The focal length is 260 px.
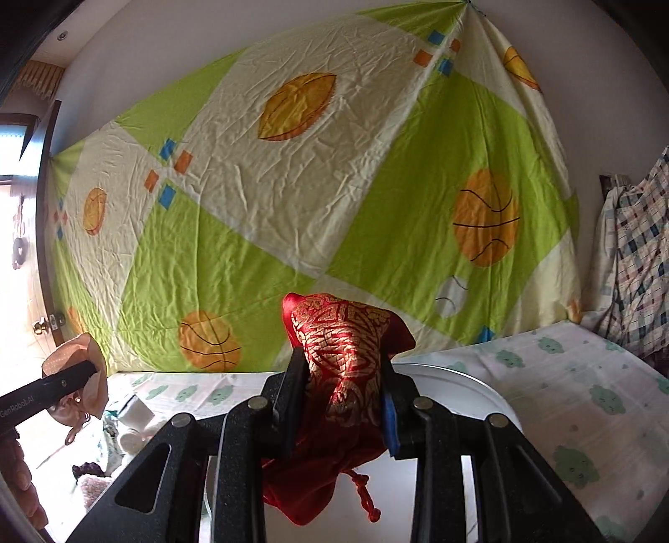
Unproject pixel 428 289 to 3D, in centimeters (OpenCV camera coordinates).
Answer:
(15.1, 0.3, 41.0)

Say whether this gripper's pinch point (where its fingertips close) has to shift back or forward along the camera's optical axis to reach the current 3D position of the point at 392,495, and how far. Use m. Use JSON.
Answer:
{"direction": "forward", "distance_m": 0.038}

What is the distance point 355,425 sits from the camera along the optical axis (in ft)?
0.28

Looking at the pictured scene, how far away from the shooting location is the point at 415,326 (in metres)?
0.43

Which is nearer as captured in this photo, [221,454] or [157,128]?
[221,454]

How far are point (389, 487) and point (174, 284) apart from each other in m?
0.47

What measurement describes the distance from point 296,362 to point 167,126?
0.55 m

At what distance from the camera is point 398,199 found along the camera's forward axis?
1.235ft

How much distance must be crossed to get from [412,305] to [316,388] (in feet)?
1.15

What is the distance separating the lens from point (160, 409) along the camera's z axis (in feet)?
1.18

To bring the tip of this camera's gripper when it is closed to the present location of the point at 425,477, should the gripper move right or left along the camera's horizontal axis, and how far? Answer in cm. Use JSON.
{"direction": "right", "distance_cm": 2.1}

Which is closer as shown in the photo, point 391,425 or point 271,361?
point 391,425

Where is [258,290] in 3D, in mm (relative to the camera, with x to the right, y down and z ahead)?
(-132, 4, 415)

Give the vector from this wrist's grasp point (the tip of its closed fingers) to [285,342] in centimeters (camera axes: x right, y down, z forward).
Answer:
(-9.6, 6.4, 32.9)

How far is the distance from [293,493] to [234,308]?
0.39m

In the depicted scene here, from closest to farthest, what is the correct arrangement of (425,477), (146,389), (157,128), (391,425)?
(425,477), (391,425), (157,128), (146,389)

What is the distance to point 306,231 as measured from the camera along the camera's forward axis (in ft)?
1.27

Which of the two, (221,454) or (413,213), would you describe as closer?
(221,454)

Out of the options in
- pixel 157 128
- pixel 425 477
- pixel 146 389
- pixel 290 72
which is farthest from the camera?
pixel 146 389

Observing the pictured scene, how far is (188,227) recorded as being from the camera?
0.40 meters

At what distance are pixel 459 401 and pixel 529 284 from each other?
0.28m

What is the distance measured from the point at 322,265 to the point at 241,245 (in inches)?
5.43

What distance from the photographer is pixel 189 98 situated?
344mm

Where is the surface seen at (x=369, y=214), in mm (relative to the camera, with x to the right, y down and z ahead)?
(49, -112, 379)

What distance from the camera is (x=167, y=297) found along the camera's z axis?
42.9 centimetres

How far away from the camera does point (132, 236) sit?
0.41m

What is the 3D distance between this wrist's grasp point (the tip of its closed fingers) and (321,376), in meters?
0.03
